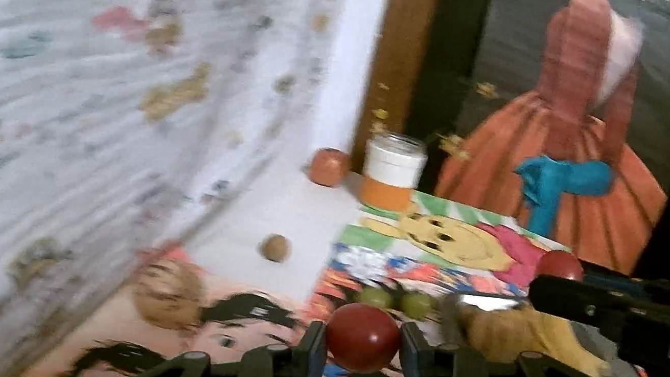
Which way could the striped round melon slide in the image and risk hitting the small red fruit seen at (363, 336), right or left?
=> right
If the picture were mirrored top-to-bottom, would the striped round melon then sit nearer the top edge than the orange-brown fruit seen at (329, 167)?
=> yes
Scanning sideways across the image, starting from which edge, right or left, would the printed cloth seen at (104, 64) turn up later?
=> right
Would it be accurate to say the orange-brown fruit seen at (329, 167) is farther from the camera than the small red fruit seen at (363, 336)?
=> yes
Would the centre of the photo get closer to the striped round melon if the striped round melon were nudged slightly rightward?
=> yes
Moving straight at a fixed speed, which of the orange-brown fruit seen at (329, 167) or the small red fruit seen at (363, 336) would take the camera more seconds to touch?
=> the orange-brown fruit
